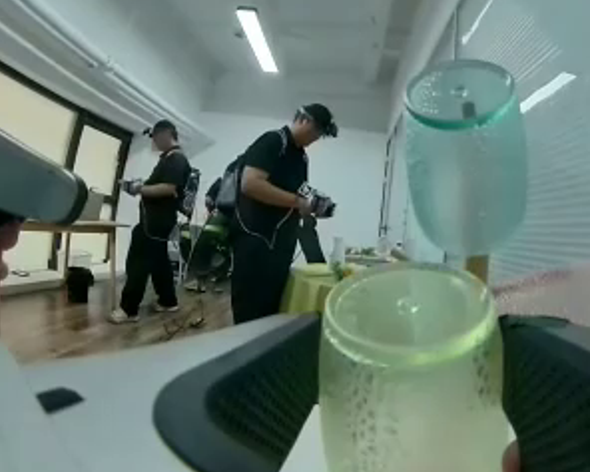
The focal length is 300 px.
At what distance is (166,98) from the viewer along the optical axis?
4.11 m

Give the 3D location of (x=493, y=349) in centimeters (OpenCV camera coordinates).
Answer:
(5.2, 3.5, 7.2)

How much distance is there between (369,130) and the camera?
432.1 centimetres

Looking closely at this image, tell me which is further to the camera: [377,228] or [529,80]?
[377,228]

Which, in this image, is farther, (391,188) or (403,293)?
(391,188)

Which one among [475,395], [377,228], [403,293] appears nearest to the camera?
[475,395]

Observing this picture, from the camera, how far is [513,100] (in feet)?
0.30

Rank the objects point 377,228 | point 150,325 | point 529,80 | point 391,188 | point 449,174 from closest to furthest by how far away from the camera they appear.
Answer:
point 449,174 < point 529,80 < point 150,325 < point 391,188 < point 377,228

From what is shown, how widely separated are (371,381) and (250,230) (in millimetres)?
1646

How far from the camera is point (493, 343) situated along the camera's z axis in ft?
0.24

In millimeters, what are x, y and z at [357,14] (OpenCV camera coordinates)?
(559, -2540, 2872)

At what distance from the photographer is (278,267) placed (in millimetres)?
1764

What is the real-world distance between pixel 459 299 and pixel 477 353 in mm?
18

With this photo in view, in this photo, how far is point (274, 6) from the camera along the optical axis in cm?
307.7

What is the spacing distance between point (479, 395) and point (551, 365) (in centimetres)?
2.4

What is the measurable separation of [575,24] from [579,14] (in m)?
0.03

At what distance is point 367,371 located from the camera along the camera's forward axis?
0.08m

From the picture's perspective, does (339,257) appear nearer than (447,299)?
No

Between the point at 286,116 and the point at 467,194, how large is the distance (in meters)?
4.86

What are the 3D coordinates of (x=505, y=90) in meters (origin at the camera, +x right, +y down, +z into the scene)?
(0.087, -0.061, 0.096)

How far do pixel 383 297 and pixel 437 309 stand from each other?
0.061ft

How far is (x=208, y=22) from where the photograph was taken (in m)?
3.49

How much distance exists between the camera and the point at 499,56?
0.79 metres
